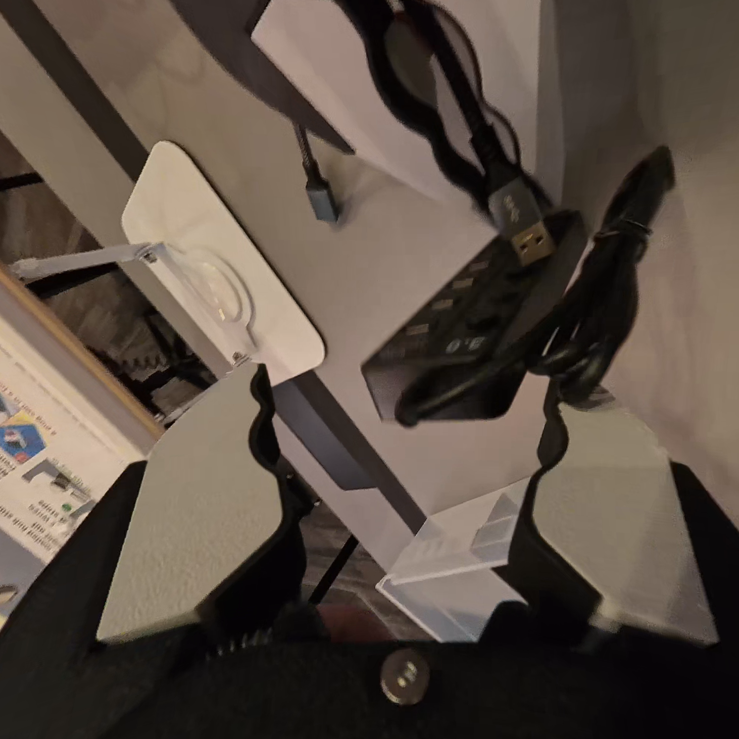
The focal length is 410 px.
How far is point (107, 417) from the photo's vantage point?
0.30 meters

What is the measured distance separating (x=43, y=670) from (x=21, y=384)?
31.0 cm

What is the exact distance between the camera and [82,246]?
2253mm

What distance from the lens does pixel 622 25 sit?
0.581 ft

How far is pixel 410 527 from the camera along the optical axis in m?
0.52

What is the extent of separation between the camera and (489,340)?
4.61 inches

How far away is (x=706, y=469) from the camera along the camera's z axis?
25.8cm

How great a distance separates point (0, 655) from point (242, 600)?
30 mm

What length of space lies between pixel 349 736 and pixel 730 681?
0.05m

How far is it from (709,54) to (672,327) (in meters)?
0.13

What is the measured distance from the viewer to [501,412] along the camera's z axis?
0.11 meters

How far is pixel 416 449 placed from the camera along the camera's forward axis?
422 millimetres

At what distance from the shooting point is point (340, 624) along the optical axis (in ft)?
0.40

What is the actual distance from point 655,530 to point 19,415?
0.38 metres

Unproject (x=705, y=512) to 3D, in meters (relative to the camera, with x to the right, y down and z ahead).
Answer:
(0.062, 0.026, 0.066)

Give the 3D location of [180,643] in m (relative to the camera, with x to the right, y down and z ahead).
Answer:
(-0.025, 0.038, 0.057)

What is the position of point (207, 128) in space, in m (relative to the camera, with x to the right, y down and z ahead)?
(-0.118, -0.180, 0.337)

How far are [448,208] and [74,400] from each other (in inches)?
10.89
